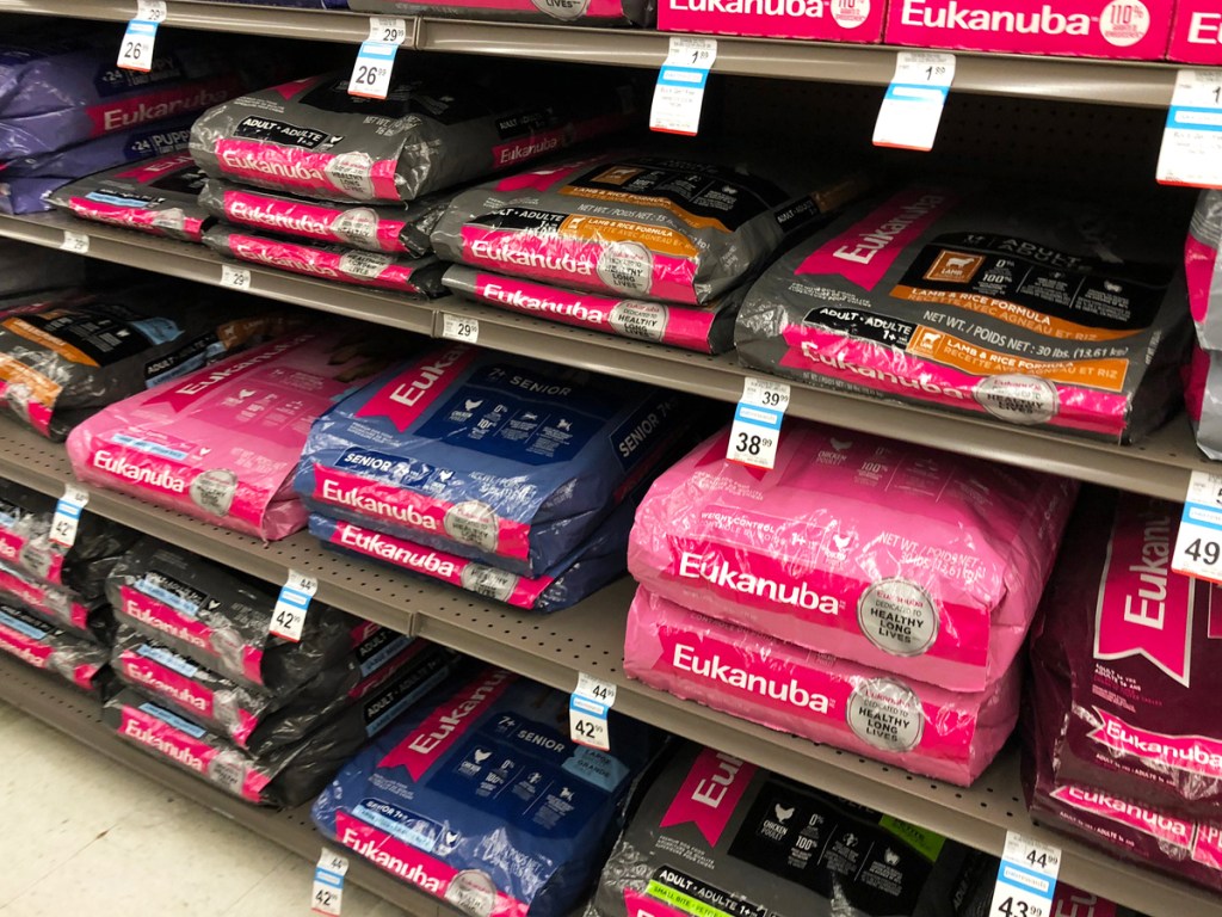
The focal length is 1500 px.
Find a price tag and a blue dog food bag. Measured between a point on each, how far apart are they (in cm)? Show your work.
Price tag: pixel (914, 100), depth ≈ 123.0 cm
Blue dog food bag: pixel (489, 454), depth ≈ 165.5 cm
Gap in the image plane ≈ 48.0 cm
Depth gap = 165.5 − 123.0 = 42.5 cm
Straight-line distance = √(gap in the image plane² + depth gap²) = √(48.0² + 42.5²) = 64.1 cm
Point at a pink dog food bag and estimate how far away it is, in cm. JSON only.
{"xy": [859, 549], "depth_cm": 135.5}
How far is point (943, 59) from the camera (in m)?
1.227
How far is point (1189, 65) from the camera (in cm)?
114.4
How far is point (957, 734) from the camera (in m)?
1.338
